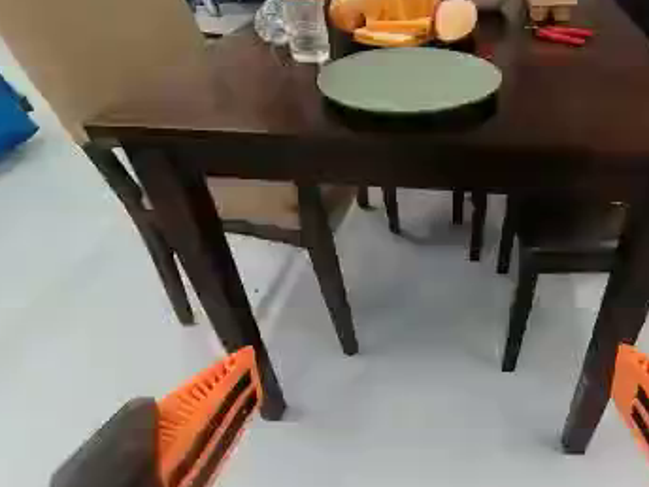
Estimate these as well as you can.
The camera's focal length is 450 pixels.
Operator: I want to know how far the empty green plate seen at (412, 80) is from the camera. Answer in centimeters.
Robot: Roughly 64.7 centimeters from the viewpoint.
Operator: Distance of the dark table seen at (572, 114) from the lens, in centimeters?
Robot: The camera is 52.1 centimeters from the dark table seen at (572, 114).
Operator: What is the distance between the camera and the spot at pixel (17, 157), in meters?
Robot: About 2.304 meters from the camera.
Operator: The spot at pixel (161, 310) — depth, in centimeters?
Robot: 139.2 centimeters or so.
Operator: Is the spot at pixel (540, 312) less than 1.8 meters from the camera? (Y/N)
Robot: Y
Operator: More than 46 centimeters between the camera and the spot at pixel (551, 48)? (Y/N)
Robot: Y
